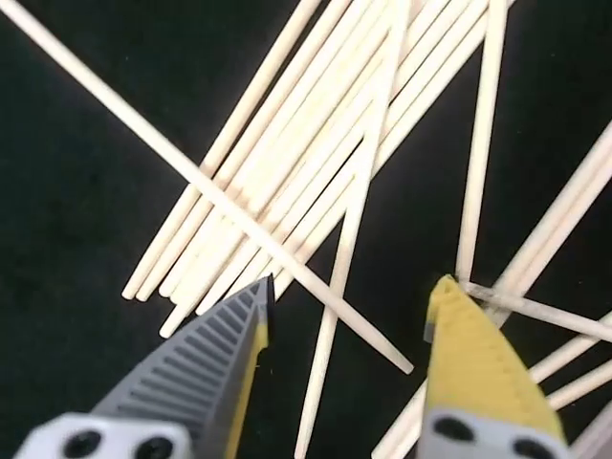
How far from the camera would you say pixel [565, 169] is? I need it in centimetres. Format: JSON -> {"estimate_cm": 15.8}
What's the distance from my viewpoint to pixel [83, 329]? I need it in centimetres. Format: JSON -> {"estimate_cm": 16.8}
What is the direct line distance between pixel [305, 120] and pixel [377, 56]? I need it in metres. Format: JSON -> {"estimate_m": 0.032}
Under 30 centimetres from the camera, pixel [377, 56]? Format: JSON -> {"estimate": true}
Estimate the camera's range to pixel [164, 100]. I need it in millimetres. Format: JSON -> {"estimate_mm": 152}
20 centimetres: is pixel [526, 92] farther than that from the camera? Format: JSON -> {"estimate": false}
